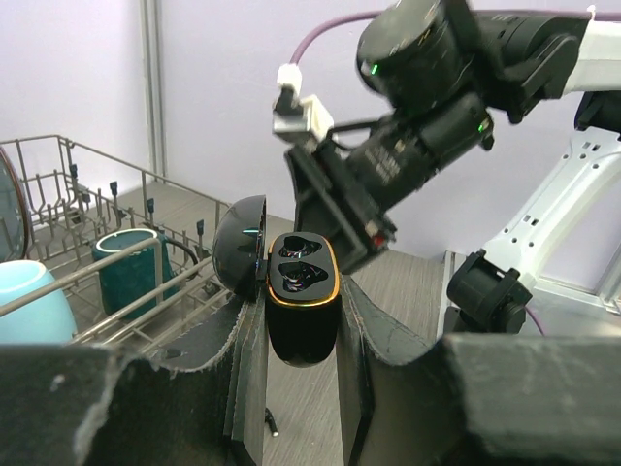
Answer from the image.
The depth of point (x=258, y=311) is 10.3 centimeters.
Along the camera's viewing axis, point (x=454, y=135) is 27.5 centimeters out.
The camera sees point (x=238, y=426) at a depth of 7.1 centimeters.
